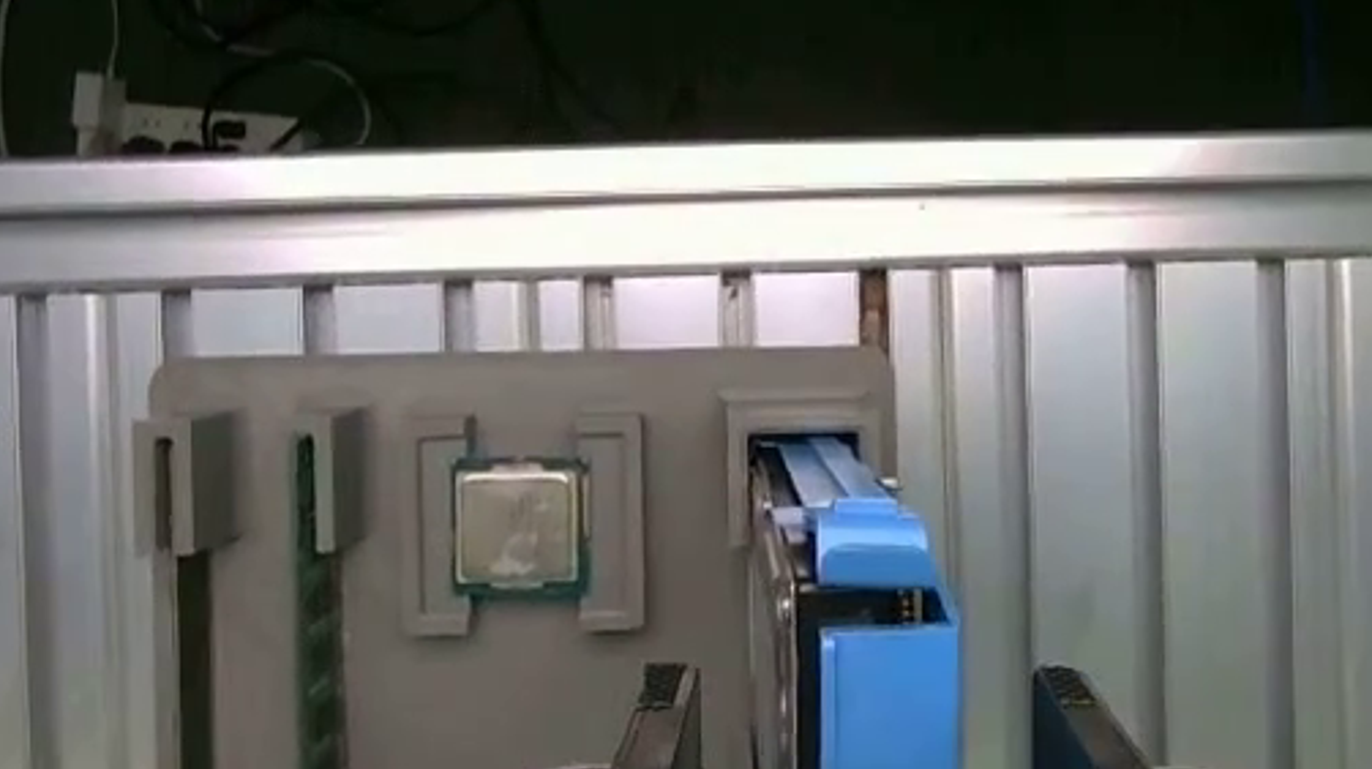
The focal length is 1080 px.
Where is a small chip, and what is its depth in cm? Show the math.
Location: (516, 508)
Opposite edges: (519, 459), (519, 593)
Size in the image = 593 - 459 = 134 px
Physical size ≈ 3.6 cm
Distance = focal length * physical size / size in the image = 1080 * 3.6 / 134 = 29.0 cm
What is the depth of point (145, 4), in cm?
111.7
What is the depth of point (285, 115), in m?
1.118
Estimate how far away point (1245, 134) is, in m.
0.320
